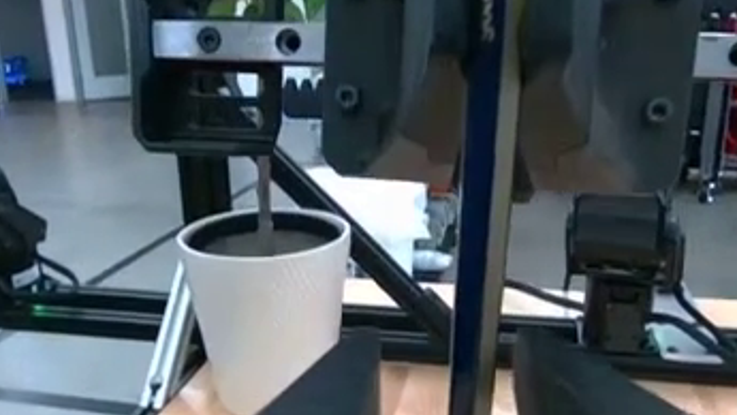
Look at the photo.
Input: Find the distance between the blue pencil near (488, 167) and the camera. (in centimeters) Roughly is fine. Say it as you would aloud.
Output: nine centimetres
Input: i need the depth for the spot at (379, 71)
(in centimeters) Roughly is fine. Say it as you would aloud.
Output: fourteen centimetres
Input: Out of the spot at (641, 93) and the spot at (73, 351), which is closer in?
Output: the spot at (641, 93)
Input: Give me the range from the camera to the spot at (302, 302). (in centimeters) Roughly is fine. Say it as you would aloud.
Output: forty-nine centimetres
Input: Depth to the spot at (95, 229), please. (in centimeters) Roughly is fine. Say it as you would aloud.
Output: three hundred fifty-three centimetres
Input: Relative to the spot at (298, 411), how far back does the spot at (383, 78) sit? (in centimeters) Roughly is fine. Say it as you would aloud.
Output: seven centimetres
